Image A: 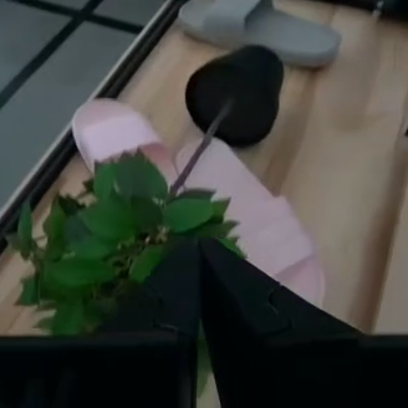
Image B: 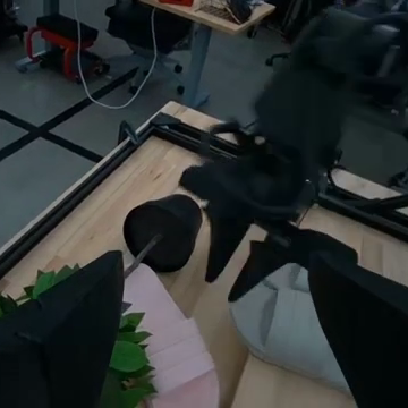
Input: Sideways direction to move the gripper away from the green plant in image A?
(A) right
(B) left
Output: (A)
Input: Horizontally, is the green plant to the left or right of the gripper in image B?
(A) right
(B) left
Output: (B)
